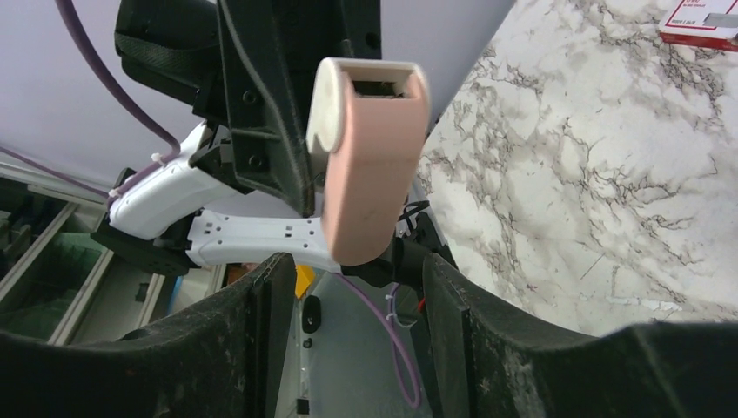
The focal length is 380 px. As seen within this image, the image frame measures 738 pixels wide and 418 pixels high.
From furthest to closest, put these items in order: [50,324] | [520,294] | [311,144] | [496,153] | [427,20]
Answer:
1. [50,324]
2. [427,20]
3. [496,153]
4. [520,294]
5. [311,144]

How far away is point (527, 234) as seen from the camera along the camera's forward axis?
16.08 inches

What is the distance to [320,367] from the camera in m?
0.80

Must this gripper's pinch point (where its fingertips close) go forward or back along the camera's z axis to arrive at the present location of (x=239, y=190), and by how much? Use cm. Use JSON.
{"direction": "forward", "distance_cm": 20.2}

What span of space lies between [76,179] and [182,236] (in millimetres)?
434

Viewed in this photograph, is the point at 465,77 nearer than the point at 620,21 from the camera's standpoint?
No

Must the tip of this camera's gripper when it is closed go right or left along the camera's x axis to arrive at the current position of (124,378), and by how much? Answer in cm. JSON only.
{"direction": "left", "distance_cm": 2.7}

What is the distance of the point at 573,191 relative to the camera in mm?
372

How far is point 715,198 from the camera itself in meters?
0.27

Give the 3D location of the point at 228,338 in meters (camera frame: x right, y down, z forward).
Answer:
(-0.030, 0.027, 0.079)

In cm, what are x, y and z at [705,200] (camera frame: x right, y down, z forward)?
(24.2, -0.8, 27.0)

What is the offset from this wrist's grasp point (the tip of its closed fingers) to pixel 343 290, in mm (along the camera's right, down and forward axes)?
(-55, 151, 665)

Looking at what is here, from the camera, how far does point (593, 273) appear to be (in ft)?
1.08

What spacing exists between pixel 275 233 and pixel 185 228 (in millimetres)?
109

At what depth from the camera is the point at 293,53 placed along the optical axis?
176 mm

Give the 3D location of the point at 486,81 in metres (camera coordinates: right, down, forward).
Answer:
(0.174, -0.196, 0.568)

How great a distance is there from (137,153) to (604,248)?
0.75 m

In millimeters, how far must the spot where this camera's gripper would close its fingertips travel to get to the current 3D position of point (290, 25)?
111

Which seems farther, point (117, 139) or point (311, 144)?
point (117, 139)

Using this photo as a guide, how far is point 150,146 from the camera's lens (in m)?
0.69

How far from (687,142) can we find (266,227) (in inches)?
16.93

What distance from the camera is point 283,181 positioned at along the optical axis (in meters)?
0.16

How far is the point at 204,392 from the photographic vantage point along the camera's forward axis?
0.07 meters

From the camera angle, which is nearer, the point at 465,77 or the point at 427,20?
the point at 427,20

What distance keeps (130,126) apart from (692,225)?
2.553 feet

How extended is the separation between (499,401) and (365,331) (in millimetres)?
642

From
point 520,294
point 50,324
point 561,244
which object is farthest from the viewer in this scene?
point 50,324
